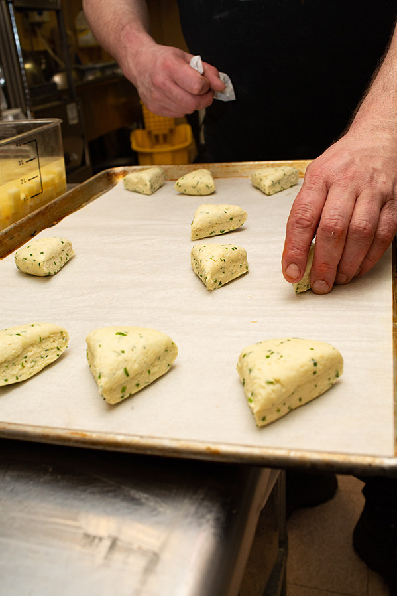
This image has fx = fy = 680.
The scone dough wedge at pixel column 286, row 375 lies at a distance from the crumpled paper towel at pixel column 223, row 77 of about 0.469 m.
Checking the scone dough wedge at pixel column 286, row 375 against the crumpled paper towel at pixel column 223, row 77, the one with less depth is the scone dough wedge.
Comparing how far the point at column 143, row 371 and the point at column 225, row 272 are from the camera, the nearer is the point at column 143, row 371.
